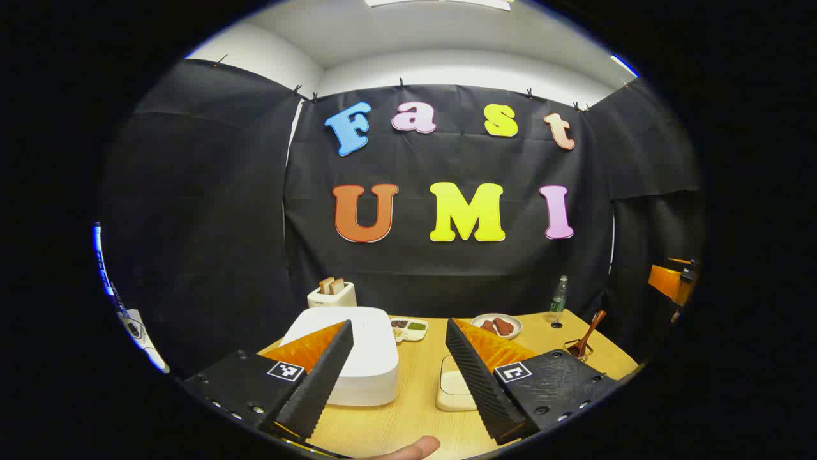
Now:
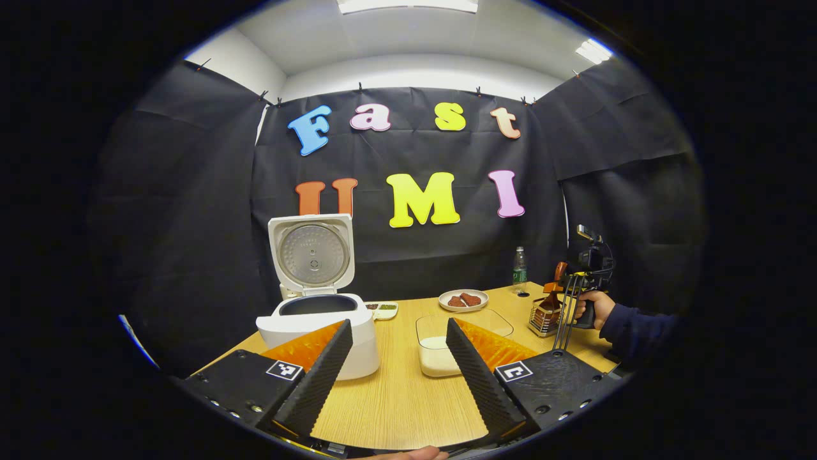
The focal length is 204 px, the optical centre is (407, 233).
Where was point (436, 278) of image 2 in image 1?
[472, 301]
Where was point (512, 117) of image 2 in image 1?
[566, 125]
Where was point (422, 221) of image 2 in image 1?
[465, 236]
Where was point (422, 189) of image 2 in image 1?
[468, 201]
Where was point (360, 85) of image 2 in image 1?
[401, 81]
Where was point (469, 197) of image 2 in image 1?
[517, 213]
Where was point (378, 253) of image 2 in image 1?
[415, 267]
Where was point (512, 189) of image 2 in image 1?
[563, 207]
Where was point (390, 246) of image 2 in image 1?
[428, 260]
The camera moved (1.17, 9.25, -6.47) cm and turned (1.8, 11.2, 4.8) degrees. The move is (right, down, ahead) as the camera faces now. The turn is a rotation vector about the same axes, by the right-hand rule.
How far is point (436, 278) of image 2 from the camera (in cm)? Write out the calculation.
In image 1: (472, 301)
Lens distortion: too large to triangulate
Estimated depth ≈ 93.6 cm
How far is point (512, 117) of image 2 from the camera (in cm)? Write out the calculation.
In image 1: (566, 125)
Lens distortion: too large to triangulate
Estimated depth ≈ 93.6 cm
